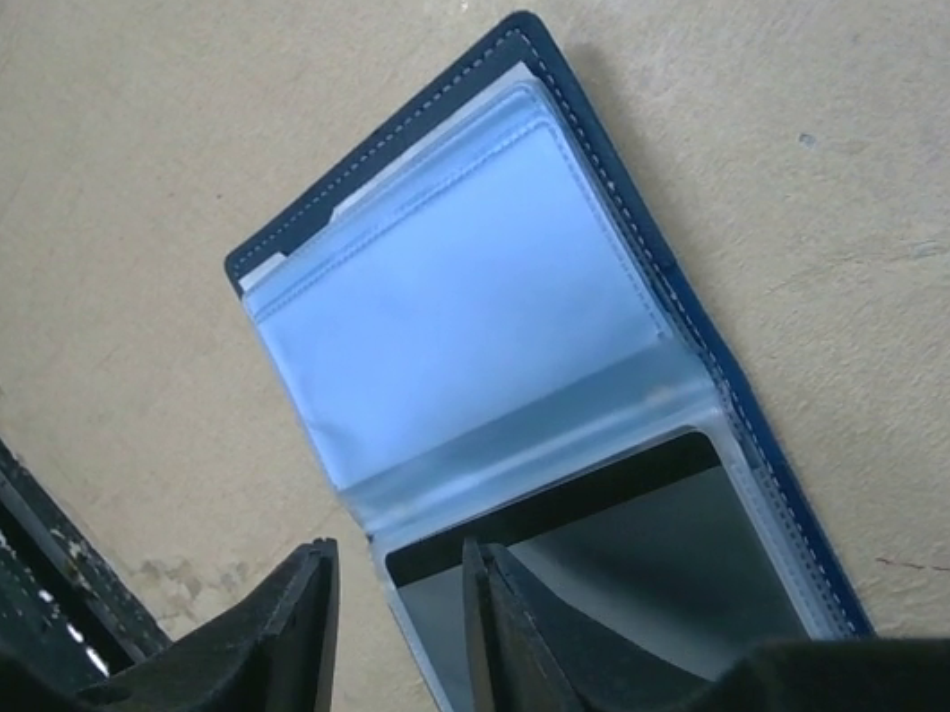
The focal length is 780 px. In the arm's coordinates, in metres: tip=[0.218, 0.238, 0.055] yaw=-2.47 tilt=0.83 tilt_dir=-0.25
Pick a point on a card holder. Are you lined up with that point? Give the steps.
Card holder: pixel (517, 382)
Where the gripper would land if it went straight down: (484, 478)
Gap right in the image: about 0.008 m
Gap up in the image: about 0.023 m
Image right, in the arm's axes = (cos(yaw), sin(yaw)) = (cos(-2.47), sin(-2.47)) = (-0.783, -0.622)
Image up, in the arm's axes = (-sin(yaw), cos(yaw)) = (0.622, -0.783)
Move = gap right * image right + gap up * image up = 0.008 * (-0.783, -0.622) + 0.023 * (0.622, -0.783) = (0.008, -0.023) m
New position = tip + move = (0.218, 0.238) + (0.008, -0.023) = (0.226, 0.215) m
Length of the move = sqrt(0.008^2 + (-0.023)^2) = 0.024 m
Lined up (within 0.02 m)? 0.024 >= 0.02, so no
